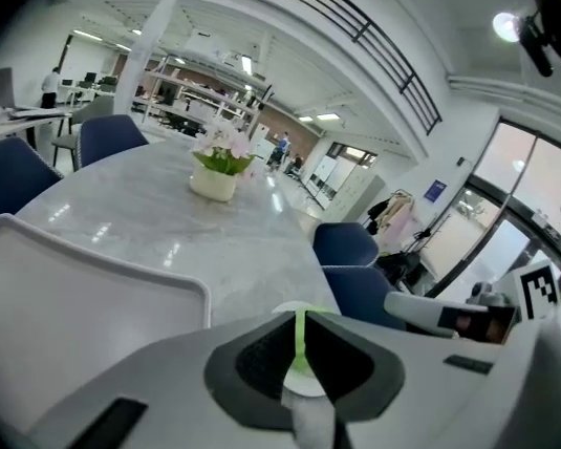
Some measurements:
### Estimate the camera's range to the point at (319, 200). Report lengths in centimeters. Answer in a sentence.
The estimated depth of the point at (319, 200) from the camera is 552 centimeters.

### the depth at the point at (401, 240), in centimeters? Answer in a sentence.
The estimated depth of the point at (401, 240) from the camera is 254 centimeters.

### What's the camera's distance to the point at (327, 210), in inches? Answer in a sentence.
Relative to the camera, the point at (327, 210) sits at a depth of 182 inches.

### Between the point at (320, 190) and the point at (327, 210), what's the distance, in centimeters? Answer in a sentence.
Measured point to point, the point at (320, 190) and the point at (327, 210) are 136 centimeters apart.

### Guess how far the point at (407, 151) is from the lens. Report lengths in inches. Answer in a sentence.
The point at (407, 151) is at a depth of 111 inches.

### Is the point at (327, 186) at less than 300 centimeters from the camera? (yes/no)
No.

